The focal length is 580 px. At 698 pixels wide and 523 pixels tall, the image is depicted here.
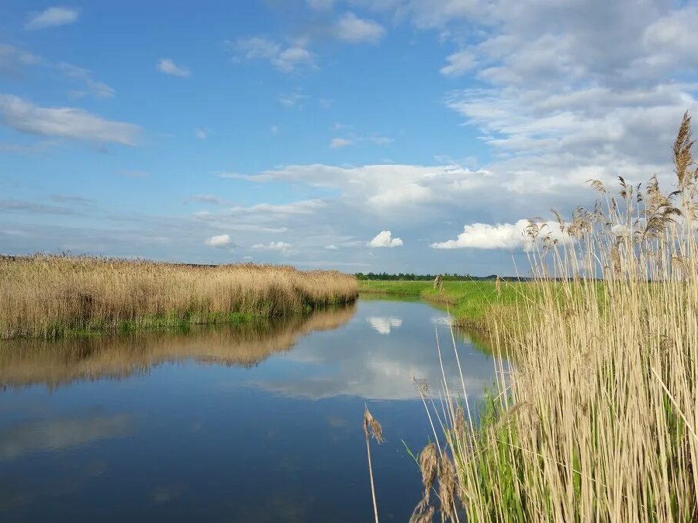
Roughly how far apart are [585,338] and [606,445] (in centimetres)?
103

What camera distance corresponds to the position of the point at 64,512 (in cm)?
387

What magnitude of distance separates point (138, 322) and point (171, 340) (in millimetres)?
1921

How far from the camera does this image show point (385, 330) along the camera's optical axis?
15.5 metres

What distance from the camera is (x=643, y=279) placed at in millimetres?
3905

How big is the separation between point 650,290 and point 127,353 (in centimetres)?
839

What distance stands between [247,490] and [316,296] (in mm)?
19385

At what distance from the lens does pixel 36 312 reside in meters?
11.1

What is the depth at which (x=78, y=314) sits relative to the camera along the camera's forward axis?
40.1ft

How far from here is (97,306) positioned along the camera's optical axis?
12.7 metres

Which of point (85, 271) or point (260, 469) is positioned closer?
point (260, 469)

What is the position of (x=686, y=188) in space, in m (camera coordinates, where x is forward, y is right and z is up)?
(3.48, 1.93, 0.42)

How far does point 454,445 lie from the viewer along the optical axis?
5038 mm

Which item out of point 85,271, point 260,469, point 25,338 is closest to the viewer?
point 260,469

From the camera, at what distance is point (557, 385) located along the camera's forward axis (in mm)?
2910

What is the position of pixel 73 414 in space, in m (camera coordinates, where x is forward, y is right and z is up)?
(6.19, -3.01, -1.67)

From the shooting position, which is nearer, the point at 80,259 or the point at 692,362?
the point at 692,362

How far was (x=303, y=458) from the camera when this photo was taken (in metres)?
5.20

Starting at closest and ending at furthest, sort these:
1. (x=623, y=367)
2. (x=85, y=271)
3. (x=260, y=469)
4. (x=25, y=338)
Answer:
1. (x=623, y=367)
2. (x=260, y=469)
3. (x=25, y=338)
4. (x=85, y=271)

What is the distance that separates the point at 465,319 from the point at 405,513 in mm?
12561

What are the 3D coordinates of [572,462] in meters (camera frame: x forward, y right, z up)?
(2.73, 1.01, -0.91)

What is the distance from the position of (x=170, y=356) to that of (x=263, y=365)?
1697 mm
